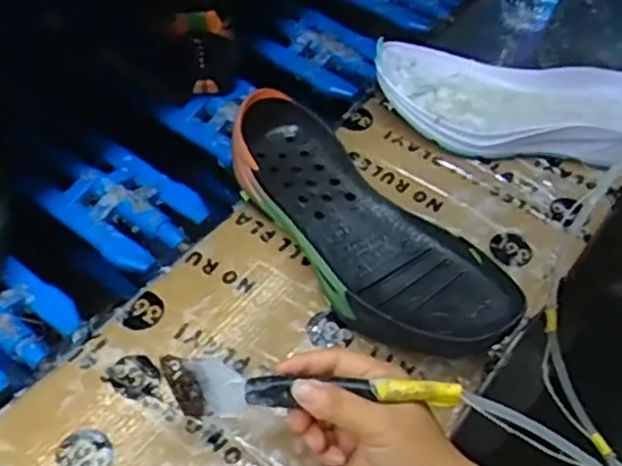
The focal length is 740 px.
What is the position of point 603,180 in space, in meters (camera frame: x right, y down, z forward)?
(0.267, -0.048, 0.673)

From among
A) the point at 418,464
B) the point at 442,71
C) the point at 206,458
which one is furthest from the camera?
the point at 442,71

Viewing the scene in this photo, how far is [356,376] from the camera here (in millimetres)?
452

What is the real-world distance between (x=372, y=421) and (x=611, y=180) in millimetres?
389

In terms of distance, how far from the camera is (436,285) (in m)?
0.55

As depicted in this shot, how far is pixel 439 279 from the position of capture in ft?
1.81

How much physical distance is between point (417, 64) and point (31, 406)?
0.44 metres

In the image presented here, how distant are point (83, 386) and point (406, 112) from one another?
0.35 meters

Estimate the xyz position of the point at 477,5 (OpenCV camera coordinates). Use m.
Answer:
(0.186, -0.255, 0.830)

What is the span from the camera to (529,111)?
2.241 feet

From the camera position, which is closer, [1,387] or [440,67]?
[1,387]

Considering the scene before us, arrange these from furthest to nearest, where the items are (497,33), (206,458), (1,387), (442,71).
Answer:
(497,33) > (442,71) > (1,387) > (206,458)

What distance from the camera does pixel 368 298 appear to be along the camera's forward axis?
54.3 cm

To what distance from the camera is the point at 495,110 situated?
0.68 meters

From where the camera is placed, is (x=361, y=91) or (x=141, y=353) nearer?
(x=141, y=353)

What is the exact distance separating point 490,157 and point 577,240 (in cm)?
11.7

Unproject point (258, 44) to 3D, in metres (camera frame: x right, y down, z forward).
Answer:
(-0.056, -0.202, 0.798)

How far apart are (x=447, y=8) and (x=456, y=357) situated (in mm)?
484

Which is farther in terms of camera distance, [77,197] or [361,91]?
[361,91]

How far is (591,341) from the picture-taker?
3.497 feet

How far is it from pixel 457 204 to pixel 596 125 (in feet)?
0.56

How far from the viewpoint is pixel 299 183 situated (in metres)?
0.59

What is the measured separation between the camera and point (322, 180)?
596 millimetres
